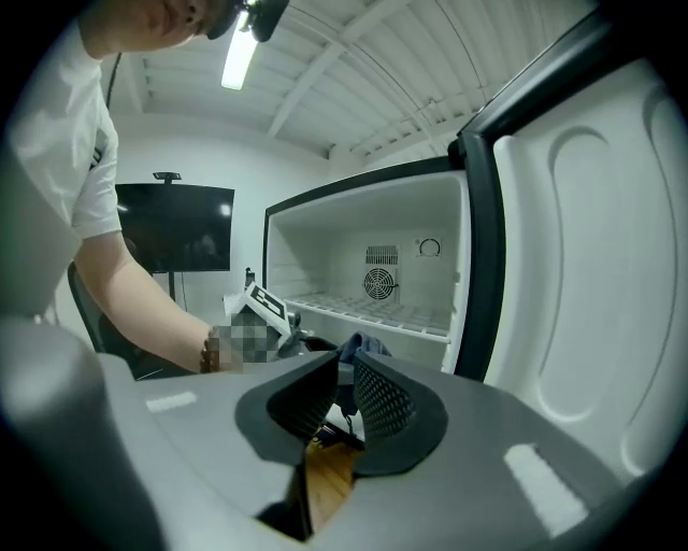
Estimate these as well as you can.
Q1. How far is the point at (305, 235) from me, looking through this camera in mm?
A1. I'd estimate 427 mm.

Q2. If I'm looking through this camera, how far away is the point at (294, 318) in mm?
A2. 216 mm or so.

Q3. I'd like the distance from the camera to the point at (364, 124). Answer in mm.
A3. It's 1700 mm away.

Q4. Of the point at (348, 256) and the point at (271, 128), which lies nearer to the camera?
A4. The point at (348, 256) is nearer the lens.

Q5. which is nearer, the point at (447, 256) or the point at (364, 396)
A5. That's the point at (364, 396).

Q6. If I drew a straight line from the point at (447, 256) to the point at (305, 235), how long would it be in mm?
A6. ~355 mm

